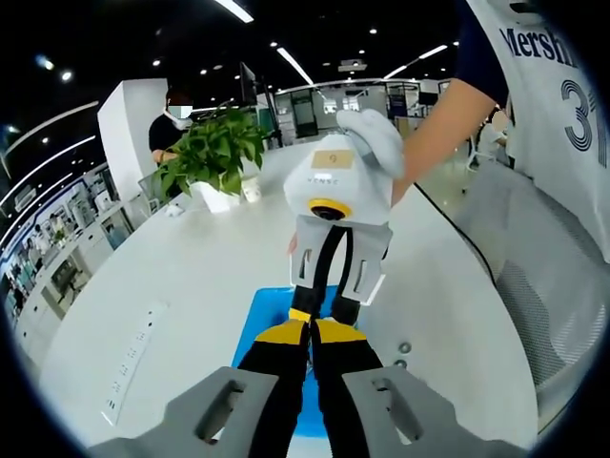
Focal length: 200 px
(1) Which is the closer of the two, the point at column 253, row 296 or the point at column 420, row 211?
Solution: The point at column 253, row 296
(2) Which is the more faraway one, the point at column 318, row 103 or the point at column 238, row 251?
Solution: The point at column 318, row 103
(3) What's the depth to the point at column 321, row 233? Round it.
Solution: 0.18 m
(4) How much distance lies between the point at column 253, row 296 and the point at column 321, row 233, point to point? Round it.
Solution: 0.19 m
